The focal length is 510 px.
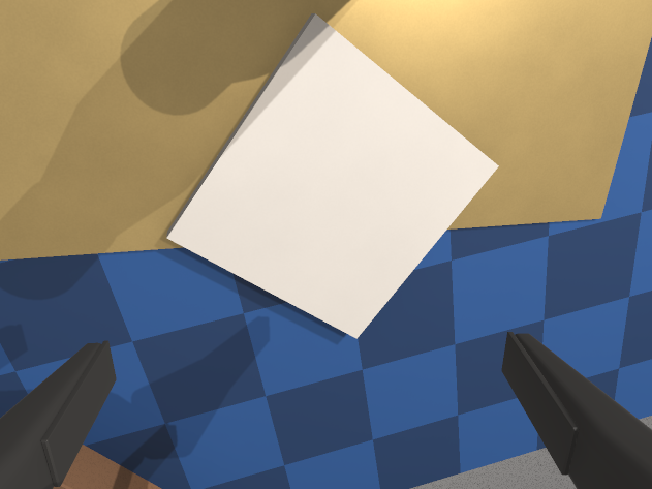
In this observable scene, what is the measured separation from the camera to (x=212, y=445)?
0.260 meters

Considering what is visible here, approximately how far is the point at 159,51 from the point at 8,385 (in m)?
0.157

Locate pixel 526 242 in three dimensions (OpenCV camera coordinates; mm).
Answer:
(96, -1, 252)

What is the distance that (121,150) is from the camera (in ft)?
0.616

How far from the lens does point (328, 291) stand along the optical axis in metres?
0.227

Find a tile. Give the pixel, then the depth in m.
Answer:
(331, 184), 0.206 m

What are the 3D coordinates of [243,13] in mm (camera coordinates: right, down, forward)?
(-29, -80, 178)

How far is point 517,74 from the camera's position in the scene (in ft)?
0.696

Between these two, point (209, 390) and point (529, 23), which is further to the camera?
point (209, 390)

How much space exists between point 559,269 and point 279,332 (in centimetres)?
14.4

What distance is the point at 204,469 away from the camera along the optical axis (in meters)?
0.265

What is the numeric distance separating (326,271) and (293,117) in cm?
6.8

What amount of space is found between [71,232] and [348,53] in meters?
0.125

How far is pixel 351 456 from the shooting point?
28.6 centimetres

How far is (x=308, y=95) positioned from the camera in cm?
18.9

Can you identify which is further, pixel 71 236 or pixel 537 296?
pixel 537 296

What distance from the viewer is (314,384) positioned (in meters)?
0.258
